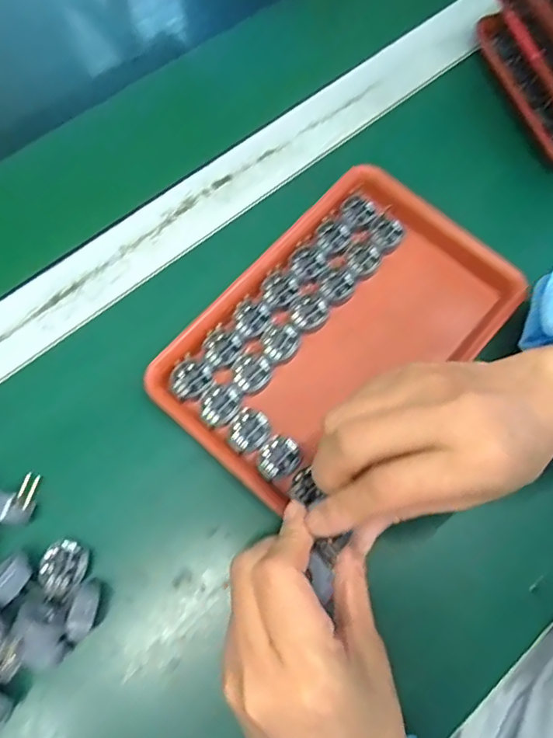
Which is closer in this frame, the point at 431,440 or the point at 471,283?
the point at 431,440

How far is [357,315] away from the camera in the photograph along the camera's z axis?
1.256 feet

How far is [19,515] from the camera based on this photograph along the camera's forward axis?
316 millimetres

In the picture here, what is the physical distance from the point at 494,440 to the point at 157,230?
287 mm

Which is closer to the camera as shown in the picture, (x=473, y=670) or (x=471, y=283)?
(x=473, y=670)

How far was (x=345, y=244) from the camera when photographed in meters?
0.394

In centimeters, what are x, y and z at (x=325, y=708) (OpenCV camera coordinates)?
(1.9, 12.8, 20.1)

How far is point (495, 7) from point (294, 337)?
0.337m

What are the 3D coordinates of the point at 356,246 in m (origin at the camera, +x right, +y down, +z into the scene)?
(0.059, -0.091, 0.395)

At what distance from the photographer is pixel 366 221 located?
401 millimetres

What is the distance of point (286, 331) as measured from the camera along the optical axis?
370 mm

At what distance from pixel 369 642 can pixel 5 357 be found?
0.955ft

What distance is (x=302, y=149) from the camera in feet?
1.415

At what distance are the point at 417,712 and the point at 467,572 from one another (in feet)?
0.289

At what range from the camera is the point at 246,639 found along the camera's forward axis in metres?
0.217

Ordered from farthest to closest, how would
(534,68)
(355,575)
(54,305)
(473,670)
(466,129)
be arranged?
(466,129)
(534,68)
(54,305)
(473,670)
(355,575)

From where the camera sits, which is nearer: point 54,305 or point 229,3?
point 54,305

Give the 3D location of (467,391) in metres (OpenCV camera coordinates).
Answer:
(0.086, 0.010, 0.238)

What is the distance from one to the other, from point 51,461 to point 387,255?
0.286 meters

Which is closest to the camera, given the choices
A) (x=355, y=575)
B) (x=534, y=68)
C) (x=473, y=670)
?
(x=355, y=575)

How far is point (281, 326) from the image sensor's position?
0.371 meters

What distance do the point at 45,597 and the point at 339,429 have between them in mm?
202

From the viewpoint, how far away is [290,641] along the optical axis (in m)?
0.208
